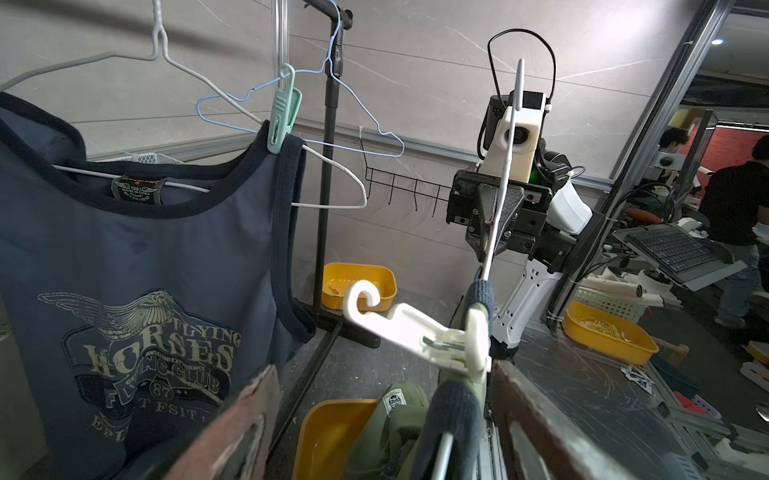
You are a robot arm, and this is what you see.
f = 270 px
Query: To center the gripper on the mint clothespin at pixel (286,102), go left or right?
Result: left
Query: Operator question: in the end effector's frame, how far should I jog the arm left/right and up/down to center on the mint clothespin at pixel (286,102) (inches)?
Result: 3.3 inches to the left / 2.9 inches up
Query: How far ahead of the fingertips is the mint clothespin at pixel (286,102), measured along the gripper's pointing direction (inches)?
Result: 7.6 inches
